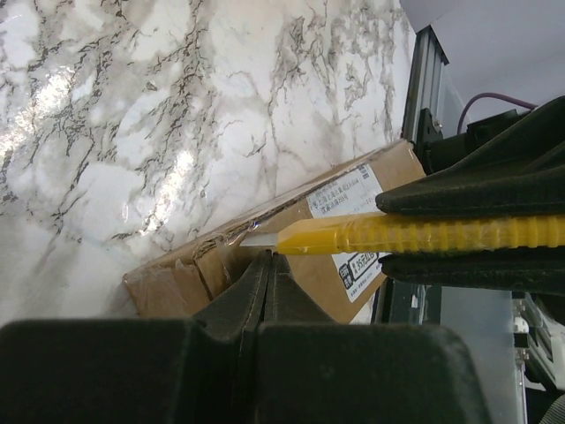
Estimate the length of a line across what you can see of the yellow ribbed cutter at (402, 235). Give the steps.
Actual span ≈ 1.1 cm
Opposite edges: (402, 215), (403, 251)
Span in pixels = √((403 - 402)² + (251 - 215)²) = 36 px
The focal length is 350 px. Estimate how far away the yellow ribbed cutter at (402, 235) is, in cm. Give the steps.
Distance from the camera = focal length · actual span / span in pixels = 350 · 1.1 / 36 = 10.7 cm
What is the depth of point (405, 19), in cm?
58.0
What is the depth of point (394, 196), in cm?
10.0
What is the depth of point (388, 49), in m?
0.500
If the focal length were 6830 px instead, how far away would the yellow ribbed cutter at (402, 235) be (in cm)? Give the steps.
Distance from the camera = focal length · actual span / span in pixels = 6830 · 1.1 / 36 = 208.7 cm
